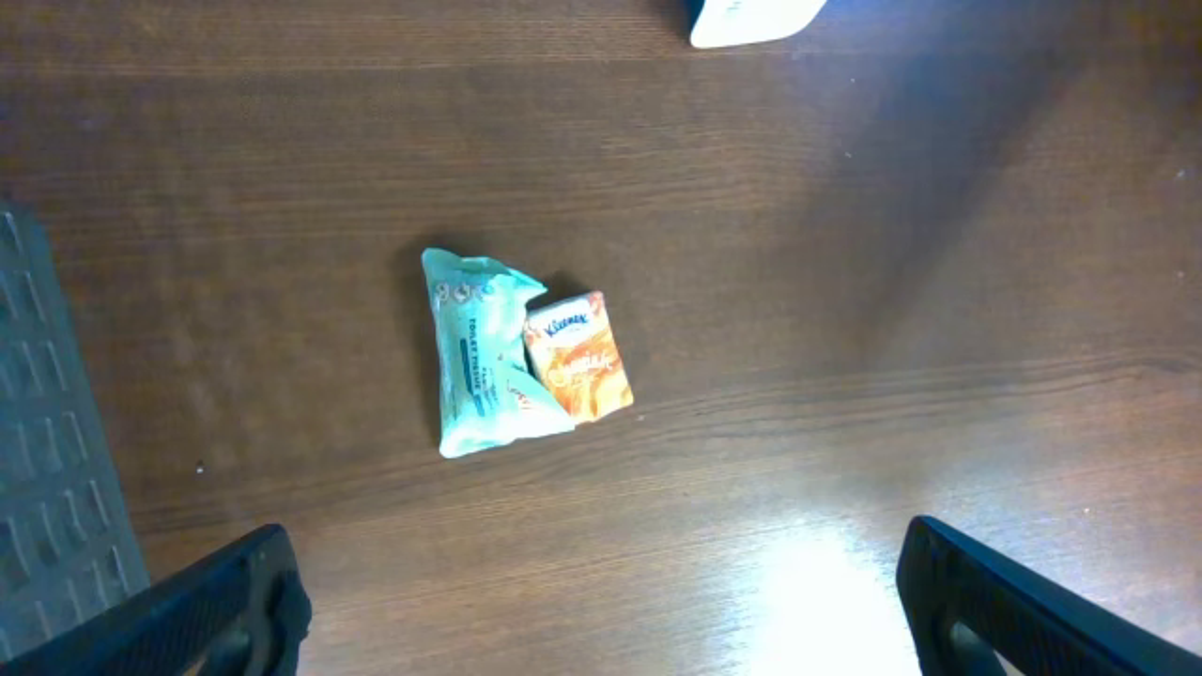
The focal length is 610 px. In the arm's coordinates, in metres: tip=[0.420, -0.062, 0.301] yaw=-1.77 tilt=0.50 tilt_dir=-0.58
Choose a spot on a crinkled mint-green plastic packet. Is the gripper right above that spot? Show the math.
Crinkled mint-green plastic packet: at (498, 406)
Going straight down, the gripper lands at: (509, 398)
Offset right in the picture ≈ -0.006 m
Offset up in the picture ≈ -0.004 m
Picture right, in the arm's axes = (cos(yaw), sin(yaw)) = (cos(-1.77), sin(-1.77)) = (-0.198, -0.980)
Picture up, in the arm's axes = (-sin(yaw), cos(yaw)) = (0.980, -0.198)
Move = offset right × picture right + offset up × picture up = -0.006 × (-0.198, -0.980) + (-0.004) × (0.980, -0.198) = (-0.003, 0.007) m
Target = tip + move = (0.420, -0.062) + (-0.003, 0.007) = (0.417, -0.055) m
Length of the move = √((-0.003)² + 0.007²) = 0.008 m
Lined up (within 0.02 m)? 0.008 < 0.02, so yes
